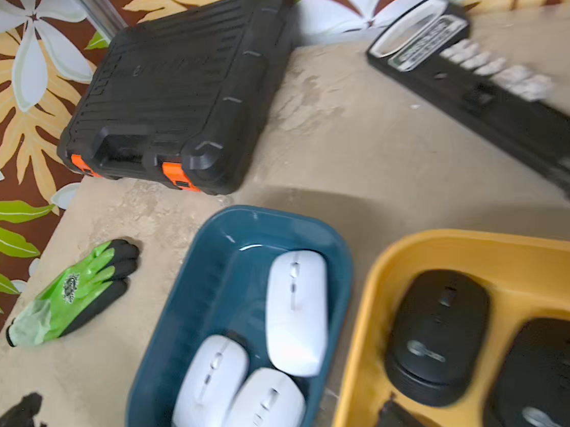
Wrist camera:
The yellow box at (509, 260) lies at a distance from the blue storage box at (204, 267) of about 10.1 in.
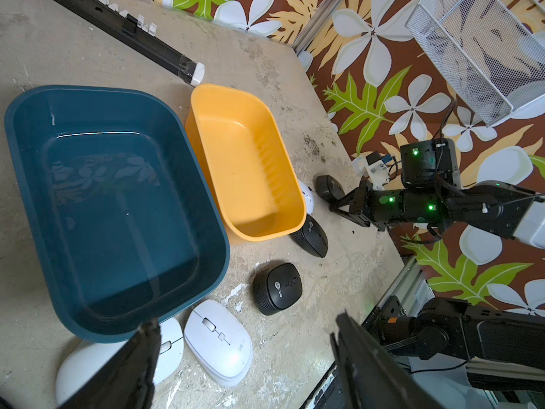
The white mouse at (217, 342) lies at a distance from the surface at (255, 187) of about 9.3 in.
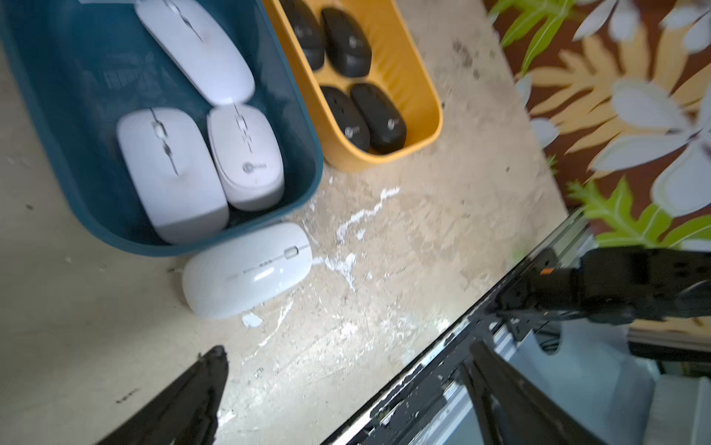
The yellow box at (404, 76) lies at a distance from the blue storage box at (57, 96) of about 13.2 in.
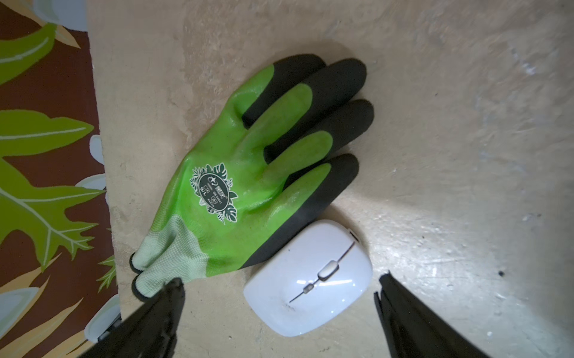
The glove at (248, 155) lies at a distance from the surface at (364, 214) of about 3.5 in.
